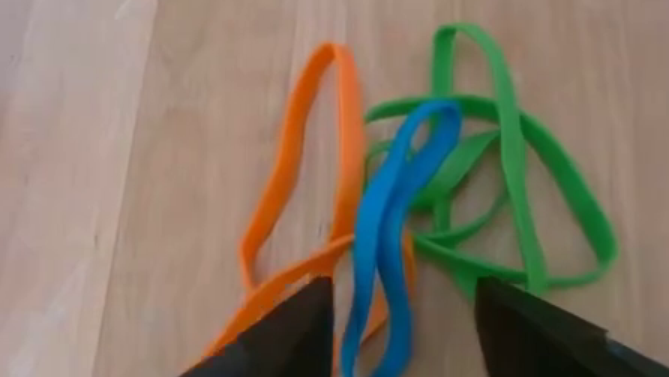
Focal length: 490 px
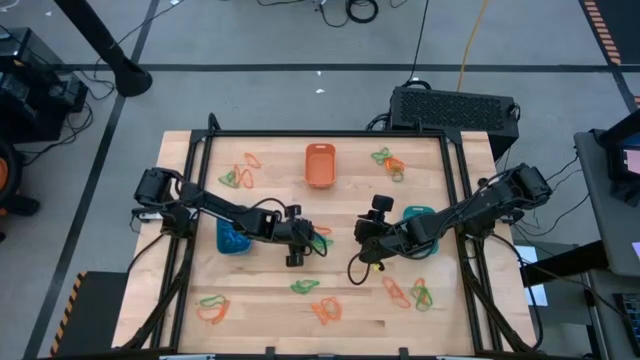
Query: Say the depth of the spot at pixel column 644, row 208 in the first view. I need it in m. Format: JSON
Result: {"estimate_m": 0.115}
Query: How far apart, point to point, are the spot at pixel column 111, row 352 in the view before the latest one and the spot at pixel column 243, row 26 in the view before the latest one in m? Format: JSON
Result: {"estimate_m": 0.102}
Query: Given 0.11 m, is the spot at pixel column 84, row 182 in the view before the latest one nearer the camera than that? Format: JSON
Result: {"estimate": false}
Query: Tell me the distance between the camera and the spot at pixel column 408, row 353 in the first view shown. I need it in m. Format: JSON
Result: {"estimate_m": 0.116}
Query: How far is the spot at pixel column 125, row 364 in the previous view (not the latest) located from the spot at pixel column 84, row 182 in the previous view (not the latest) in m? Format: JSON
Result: {"estimate_m": 0.056}
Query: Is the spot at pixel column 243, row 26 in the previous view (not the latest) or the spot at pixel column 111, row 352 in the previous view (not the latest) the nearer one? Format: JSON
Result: {"estimate": "spot at pixel column 111, row 352 in the previous view (not the latest)"}
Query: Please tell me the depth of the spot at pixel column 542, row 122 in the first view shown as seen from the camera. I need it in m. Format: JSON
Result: {"estimate_m": 0.127}
